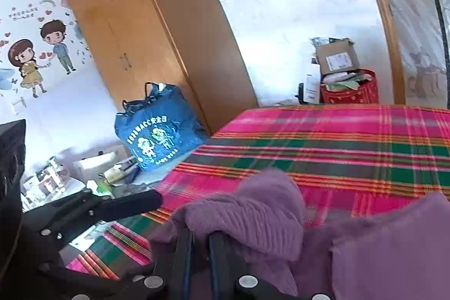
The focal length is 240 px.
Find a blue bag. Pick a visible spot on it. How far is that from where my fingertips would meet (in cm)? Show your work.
Where the fingertips would meet: pixel (202, 238), depth ≈ 12.9 cm
Blue bag: pixel (158, 127), depth ≈ 84.3 cm
Ahead = object depth - fingertip depth = 84.3 - 12.9 = 71.4 cm
Right of the fingertips ≈ -15.2 cm
Down from the fingertips ≈ -20.3 cm
Distance = √(ahead² + right² + down²) = √(71.4² + (-15.2)² + (-20.3)²) = 75.8 cm
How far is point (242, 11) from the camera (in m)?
1.227
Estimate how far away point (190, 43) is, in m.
1.113
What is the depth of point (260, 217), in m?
0.137
